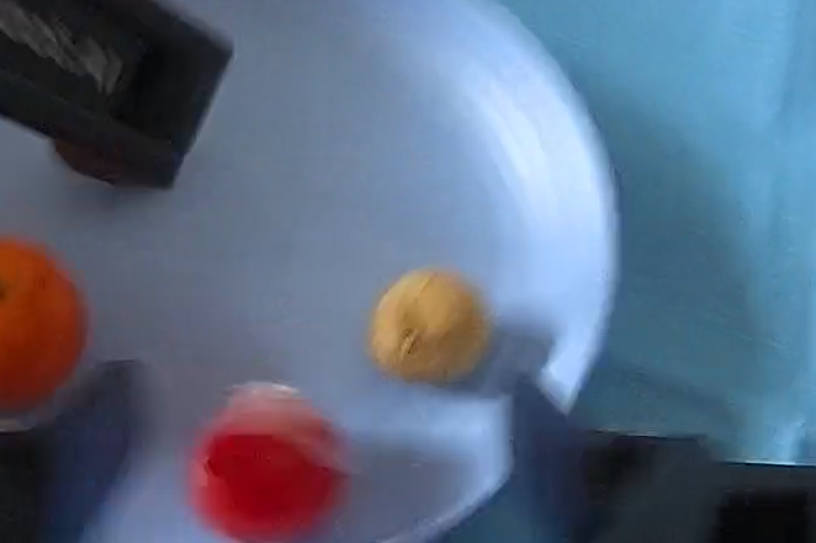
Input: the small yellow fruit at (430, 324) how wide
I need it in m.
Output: roughly 0.027 meters
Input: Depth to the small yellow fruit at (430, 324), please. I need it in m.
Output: roughly 0.200 meters
